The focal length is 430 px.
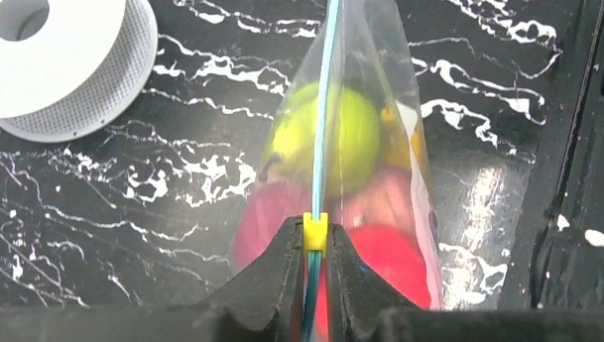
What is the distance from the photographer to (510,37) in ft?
1.315

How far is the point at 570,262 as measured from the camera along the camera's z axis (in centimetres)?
34.6

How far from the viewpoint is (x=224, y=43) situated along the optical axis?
1.437 ft

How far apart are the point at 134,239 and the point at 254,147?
0.454 feet

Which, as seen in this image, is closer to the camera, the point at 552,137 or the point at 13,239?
the point at 552,137

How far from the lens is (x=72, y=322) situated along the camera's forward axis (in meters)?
0.033

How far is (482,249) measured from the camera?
0.356 metres

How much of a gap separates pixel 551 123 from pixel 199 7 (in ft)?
1.191

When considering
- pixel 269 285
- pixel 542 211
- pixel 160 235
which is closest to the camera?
pixel 269 285

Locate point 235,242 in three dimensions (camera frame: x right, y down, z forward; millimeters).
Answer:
(-57, 62, 372)

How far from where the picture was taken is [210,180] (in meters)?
0.403

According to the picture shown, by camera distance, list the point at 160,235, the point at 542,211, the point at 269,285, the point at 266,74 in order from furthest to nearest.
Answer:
1. the point at 266,74
2. the point at 160,235
3. the point at 542,211
4. the point at 269,285

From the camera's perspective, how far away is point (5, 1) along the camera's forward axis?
16.03 inches

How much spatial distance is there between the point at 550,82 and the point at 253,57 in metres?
0.283

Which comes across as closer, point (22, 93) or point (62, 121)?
point (22, 93)

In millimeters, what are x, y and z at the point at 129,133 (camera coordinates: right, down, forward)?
(-168, -37, 426)

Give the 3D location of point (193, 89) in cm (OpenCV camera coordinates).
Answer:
(-10.6, -8.0, 42.9)

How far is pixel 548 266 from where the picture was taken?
0.349m

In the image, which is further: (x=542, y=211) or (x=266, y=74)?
(x=266, y=74)

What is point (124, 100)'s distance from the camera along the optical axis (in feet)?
1.413

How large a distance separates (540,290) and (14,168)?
500 millimetres

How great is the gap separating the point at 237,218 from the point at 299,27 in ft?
0.654

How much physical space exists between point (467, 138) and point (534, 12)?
0.480 feet
